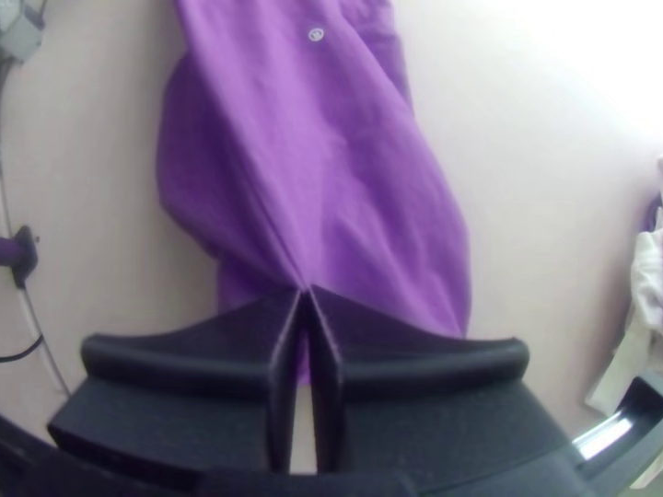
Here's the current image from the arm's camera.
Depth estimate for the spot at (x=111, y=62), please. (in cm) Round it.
22
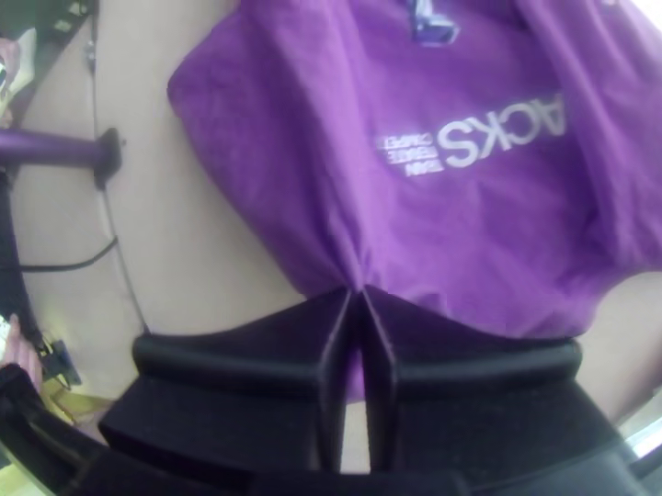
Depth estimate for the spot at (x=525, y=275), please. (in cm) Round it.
15
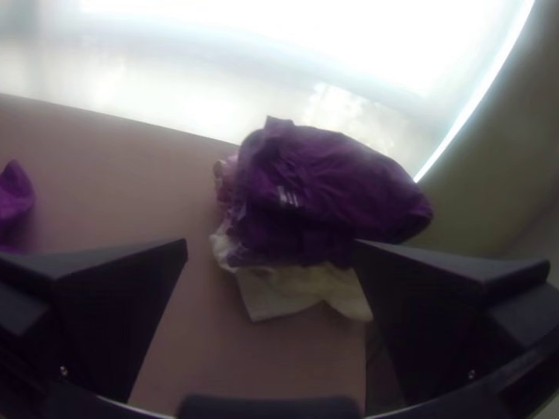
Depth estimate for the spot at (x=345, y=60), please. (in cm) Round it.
54
